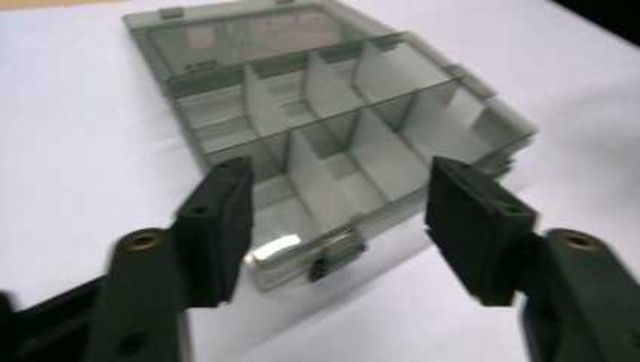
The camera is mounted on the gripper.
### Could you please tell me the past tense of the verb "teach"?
The past tense of "teach" is "taught".

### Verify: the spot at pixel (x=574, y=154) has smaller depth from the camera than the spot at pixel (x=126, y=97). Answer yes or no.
No

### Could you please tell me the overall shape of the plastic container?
The container is rectangular.

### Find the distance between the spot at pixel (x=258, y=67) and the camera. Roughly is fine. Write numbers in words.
Twenty-one centimetres

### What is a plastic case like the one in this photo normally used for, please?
It is normally used for storing and sorting small items, such as beads, screws or craft supplies.

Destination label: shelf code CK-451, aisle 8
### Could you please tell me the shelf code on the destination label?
CK-451

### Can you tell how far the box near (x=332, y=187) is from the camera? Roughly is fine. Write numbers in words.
Sixteen centimetres

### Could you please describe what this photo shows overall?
An open, see-through plastic organizer with several empty compartments sits on a white surface. Its lid is folded back behind it. Two dark gripper fingers are visible in the foreground.

